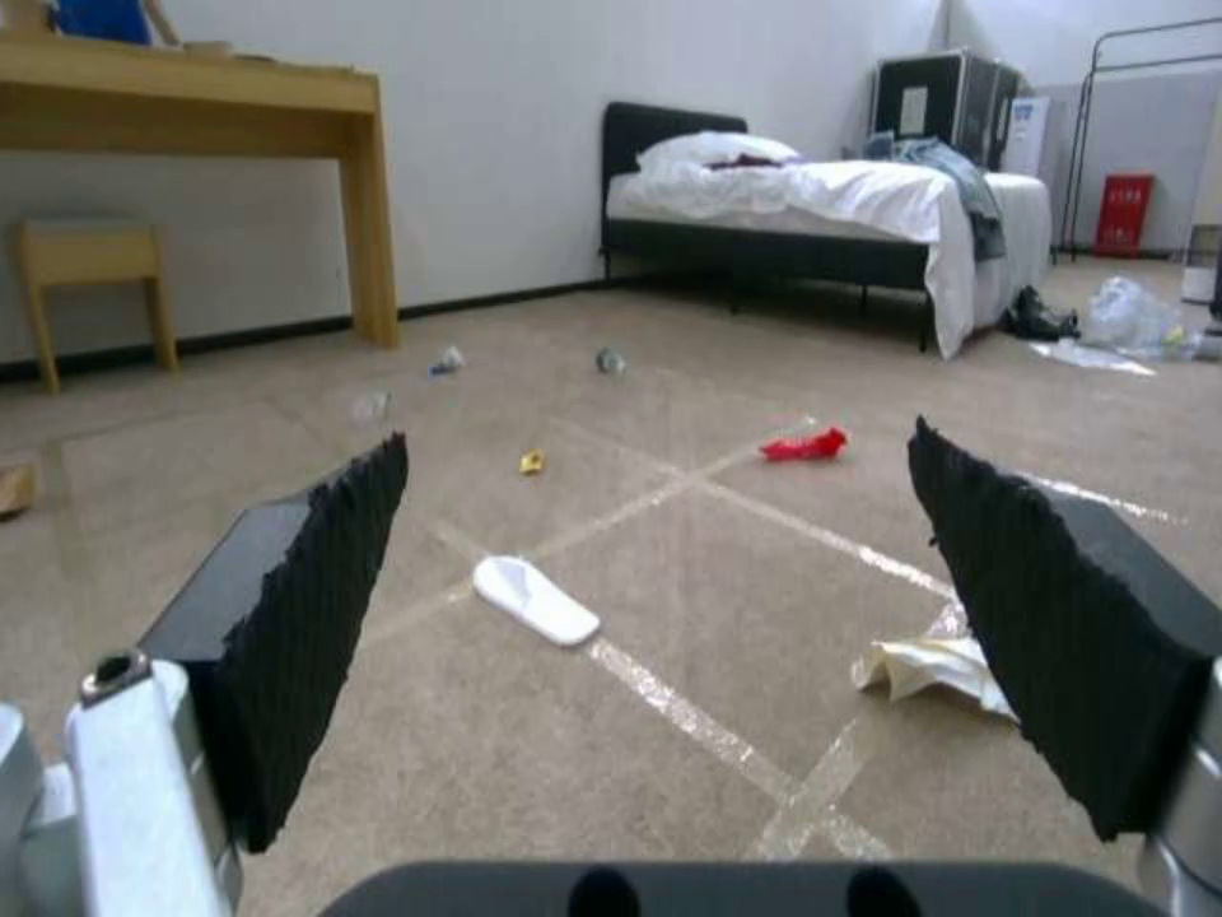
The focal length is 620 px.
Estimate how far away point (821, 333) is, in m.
2.892
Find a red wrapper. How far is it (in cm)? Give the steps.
Pixel: (805, 445)
Endpoints: (760, 448), (847, 442)
Size in pixels = √((847 − 760)² + (448 − 442)²) = 87 px
True size ≈ 23.2 cm
Depth = focal length × true size / size in pixels = 620 × 23.2 / 87 = 165.3 cm
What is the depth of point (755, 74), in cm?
468.8
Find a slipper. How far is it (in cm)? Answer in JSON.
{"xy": [533, 597], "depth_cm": 104.9}
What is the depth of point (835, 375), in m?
2.298
